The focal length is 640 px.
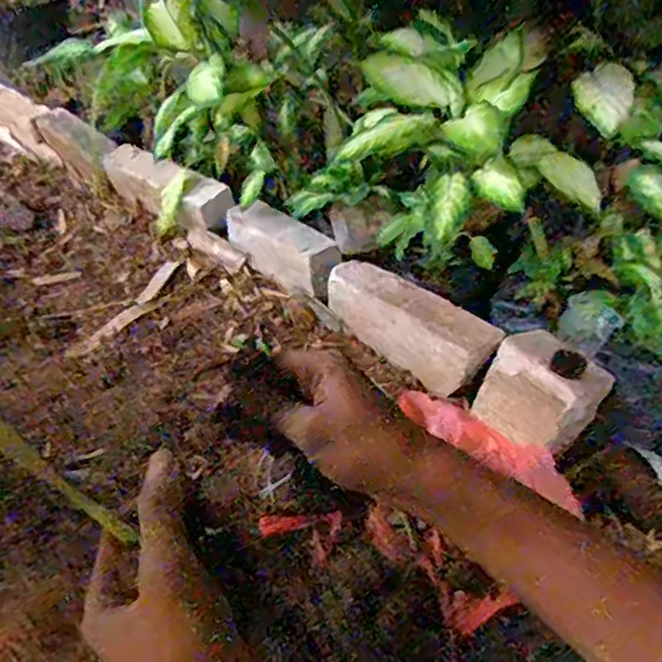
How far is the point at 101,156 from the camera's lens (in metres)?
1.474

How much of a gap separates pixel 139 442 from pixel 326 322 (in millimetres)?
383

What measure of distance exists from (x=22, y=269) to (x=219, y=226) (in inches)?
17.85

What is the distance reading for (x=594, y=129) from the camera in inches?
36.18

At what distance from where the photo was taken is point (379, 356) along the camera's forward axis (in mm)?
1082

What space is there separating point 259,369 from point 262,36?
58.4 centimetres

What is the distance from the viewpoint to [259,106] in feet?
3.947

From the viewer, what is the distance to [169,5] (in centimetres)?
112.3

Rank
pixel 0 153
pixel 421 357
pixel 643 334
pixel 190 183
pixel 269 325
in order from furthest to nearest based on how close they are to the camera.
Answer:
pixel 0 153 → pixel 190 183 → pixel 269 325 → pixel 421 357 → pixel 643 334

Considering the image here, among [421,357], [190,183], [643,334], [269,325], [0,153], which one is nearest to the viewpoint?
[643,334]

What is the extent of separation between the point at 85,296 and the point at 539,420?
906 mm

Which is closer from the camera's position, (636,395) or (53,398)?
(636,395)

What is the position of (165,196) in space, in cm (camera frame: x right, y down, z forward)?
(-33.5, -27.3, 129.8)

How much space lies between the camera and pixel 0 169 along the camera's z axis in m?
1.661

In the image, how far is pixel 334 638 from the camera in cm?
35.1

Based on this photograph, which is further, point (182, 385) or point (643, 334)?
point (182, 385)

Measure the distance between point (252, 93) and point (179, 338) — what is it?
461mm

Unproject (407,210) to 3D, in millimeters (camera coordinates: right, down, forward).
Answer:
(127, -199, 1056)

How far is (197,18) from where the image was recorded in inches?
44.38

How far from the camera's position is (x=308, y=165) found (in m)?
1.250

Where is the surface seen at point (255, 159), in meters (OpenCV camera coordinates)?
(-0.134, -0.305, 1.140)

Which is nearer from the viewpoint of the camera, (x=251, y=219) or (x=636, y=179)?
(x=636, y=179)

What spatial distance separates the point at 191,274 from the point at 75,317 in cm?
24.4
